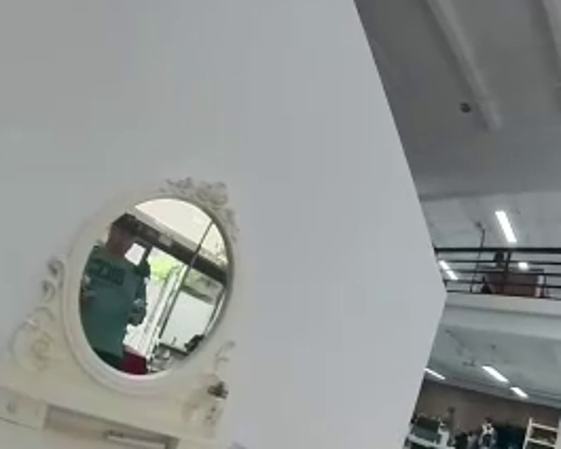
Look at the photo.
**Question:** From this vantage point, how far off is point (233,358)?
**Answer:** 1143 mm.

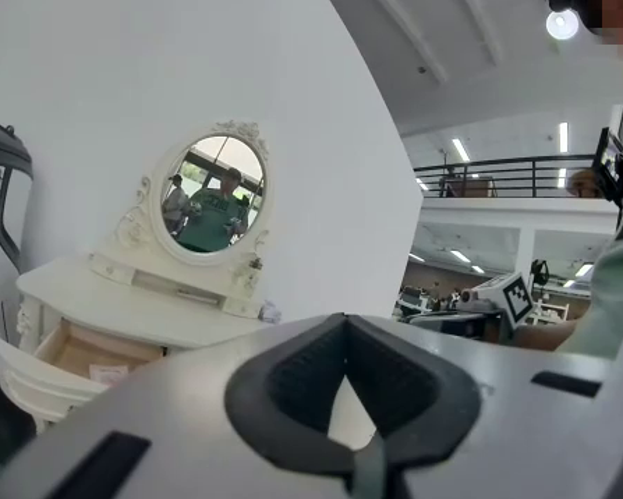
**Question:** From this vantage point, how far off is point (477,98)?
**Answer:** 3083 mm.

